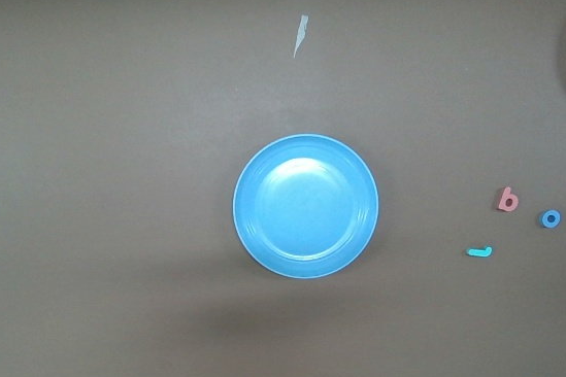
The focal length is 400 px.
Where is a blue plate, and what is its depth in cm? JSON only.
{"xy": [307, 205], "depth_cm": 55.9}
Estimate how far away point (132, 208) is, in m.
0.571
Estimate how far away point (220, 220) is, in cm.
57.2
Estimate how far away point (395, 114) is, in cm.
54.6
